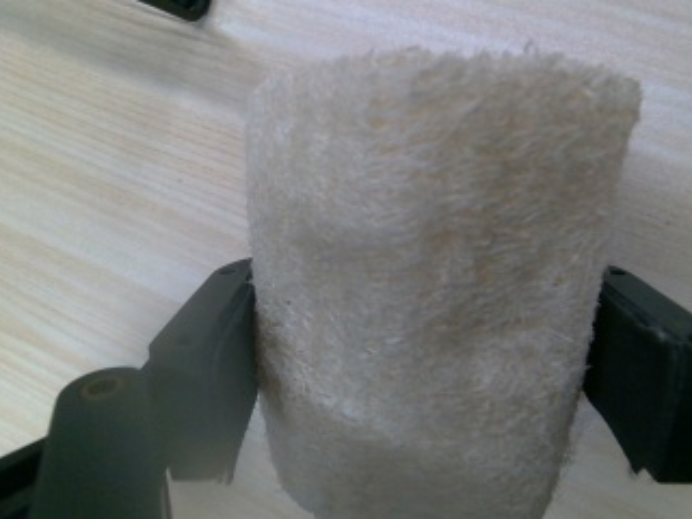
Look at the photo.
Length of the straight line joining the fuzzy roll located at column 435, row 269 and the spot at column 59, row 100? Use a full sentence.
The segment joining the fuzzy roll located at column 435, row 269 and the spot at column 59, row 100 has a length of 140 mm.
checking depth order, the spot at column 24, row 137 or the spot at column 690, row 344 nearer the camera? Use a full sentence.
Depth-wise, of the spot at column 24, row 137 and the spot at column 690, row 344, the nearer is the spot at column 690, row 344.
Which is farther out, the spot at column 59, row 100 or the fuzzy roll located at column 435, row 269? Use a full sentence.
For the spot at column 59, row 100 versus the fuzzy roll located at column 435, row 269, the deeper object is the spot at column 59, row 100.
I'd like to know the distance between the spot at column 690, row 344 and the spot at column 24, row 137. Use a full sentence.
Going straight from the spot at column 690, row 344 to the spot at column 24, row 137 covers 182 mm.
Can you tell how far the spot at column 606, row 481 is from the camera? Use a full sentence.
The estimated depth of the spot at column 606, row 481 from the camera is 127 mm.
In this picture, how far from the camera is the spot at column 254, row 48? Use a full sentence.
The distance from the camera to the spot at column 254, row 48 is 127 mm.
